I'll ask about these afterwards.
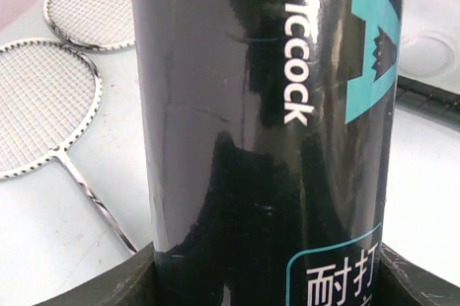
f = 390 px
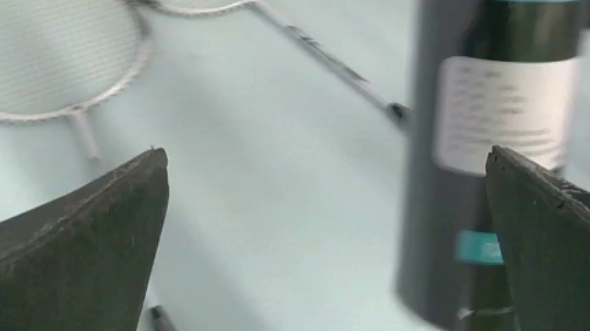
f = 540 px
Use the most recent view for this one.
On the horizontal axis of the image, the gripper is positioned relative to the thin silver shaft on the left.
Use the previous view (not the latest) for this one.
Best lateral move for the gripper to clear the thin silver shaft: right.
